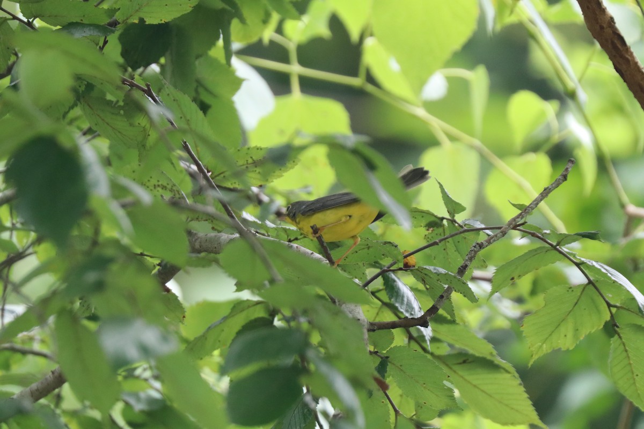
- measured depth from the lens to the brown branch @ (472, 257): 79.0 cm.
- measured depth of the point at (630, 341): 80.3 cm.
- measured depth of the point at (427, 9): 91.3 cm.
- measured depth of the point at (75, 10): 77.8 cm.
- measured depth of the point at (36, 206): 58.7 cm.
